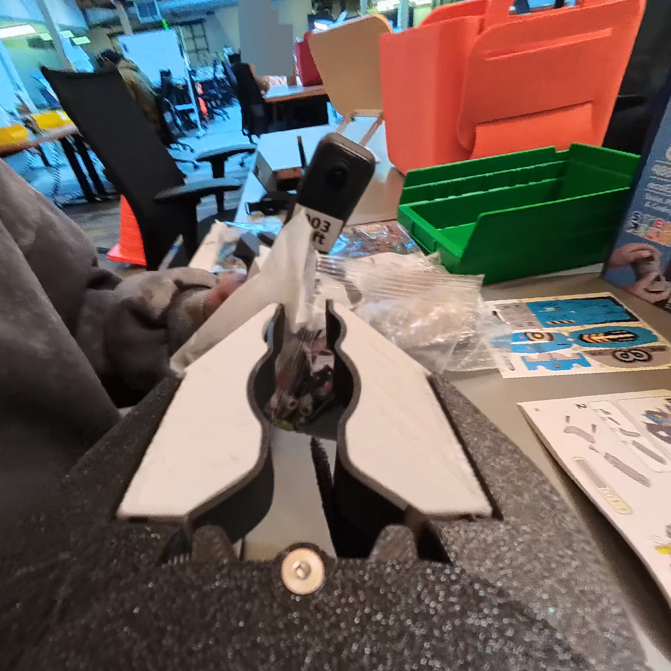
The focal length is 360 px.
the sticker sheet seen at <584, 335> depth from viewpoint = 0.399 metres
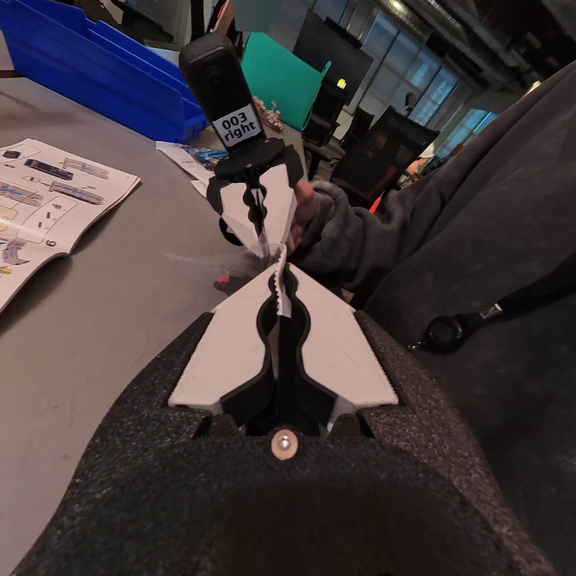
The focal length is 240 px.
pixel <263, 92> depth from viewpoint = 1.219 metres
